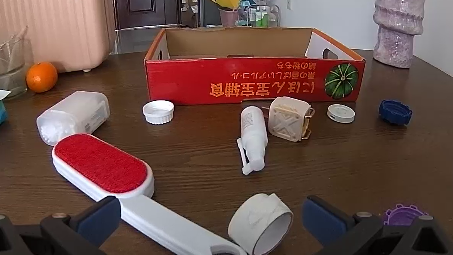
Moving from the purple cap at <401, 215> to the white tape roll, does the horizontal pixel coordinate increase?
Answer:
No.
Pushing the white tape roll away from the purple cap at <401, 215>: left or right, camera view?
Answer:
Left.
